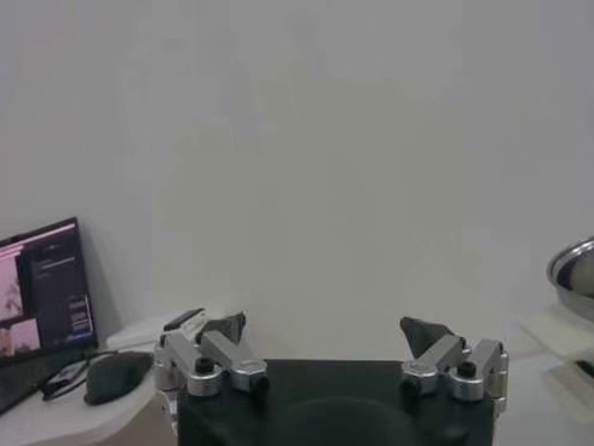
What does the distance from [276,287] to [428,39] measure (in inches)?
19.52

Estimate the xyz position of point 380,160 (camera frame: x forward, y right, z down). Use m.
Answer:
(0.674, 0.142, -0.106)

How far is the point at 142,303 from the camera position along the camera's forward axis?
0.779m

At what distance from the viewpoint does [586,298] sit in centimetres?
31.2

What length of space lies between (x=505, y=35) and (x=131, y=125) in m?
0.672

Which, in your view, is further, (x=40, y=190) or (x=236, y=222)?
(x=40, y=190)

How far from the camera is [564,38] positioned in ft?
1.971

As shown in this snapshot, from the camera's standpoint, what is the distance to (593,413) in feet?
1.019

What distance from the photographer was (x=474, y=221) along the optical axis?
65.0 cm

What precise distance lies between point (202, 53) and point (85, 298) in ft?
1.661

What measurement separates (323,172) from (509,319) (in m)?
0.399

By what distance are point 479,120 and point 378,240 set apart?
10.08 inches

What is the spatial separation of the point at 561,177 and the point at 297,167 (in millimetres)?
431

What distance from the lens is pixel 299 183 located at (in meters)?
0.705

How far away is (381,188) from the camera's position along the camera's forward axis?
2.221 feet

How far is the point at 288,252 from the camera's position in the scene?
0.716 m

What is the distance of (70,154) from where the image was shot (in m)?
0.793

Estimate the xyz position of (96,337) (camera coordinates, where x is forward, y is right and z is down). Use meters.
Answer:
(0.748, -0.375, 0.213)

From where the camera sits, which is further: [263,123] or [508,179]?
[263,123]

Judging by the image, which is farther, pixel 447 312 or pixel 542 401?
pixel 447 312

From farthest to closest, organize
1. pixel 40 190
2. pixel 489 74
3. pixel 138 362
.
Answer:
pixel 40 190 > pixel 489 74 > pixel 138 362

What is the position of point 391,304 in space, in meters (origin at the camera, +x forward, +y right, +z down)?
(0.687, 0.164, 0.142)

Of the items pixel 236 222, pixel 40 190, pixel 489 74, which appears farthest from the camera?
pixel 40 190
